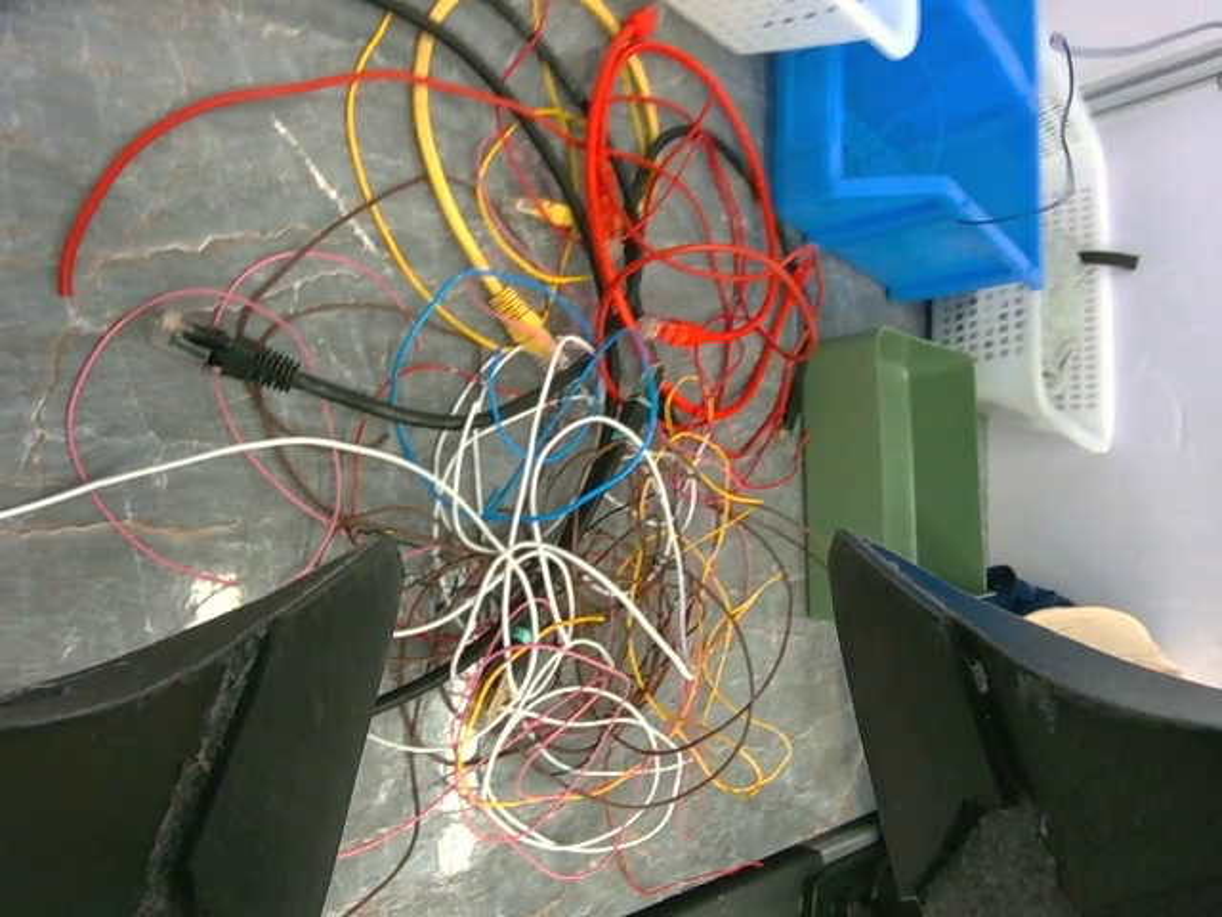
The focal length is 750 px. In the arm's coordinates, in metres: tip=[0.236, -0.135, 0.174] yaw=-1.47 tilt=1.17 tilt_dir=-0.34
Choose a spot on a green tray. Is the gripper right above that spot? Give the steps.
Green tray: pixel (871, 381)
Spot straight below the gripper: (282, 549)
Error right in the picture ≈ 0.346 m
Error up in the picture ≈ 0.105 m
Picture right, in the arm's axes = (cos(yaw), sin(yaw)) = (cos(-1.47), sin(-1.47)) = (0.101, -0.995)
Picture up, in the arm's axes = (-sin(yaw), cos(yaw)) = (0.995, 0.101)
Move = error right × picture right + error up × picture up = 0.346 × (0.101, -0.995) + 0.105 × (0.995, 0.101) = (0.139, -0.334) m
Target = tip + move = (0.236, -0.135) + (0.139, -0.334) = (0.375, -0.469) m
Distance to move = √(0.139² + (-0.334)²) = 0.362 m
Lined up (within 0.02 m)? 0.362 ≥ 0.02, so no
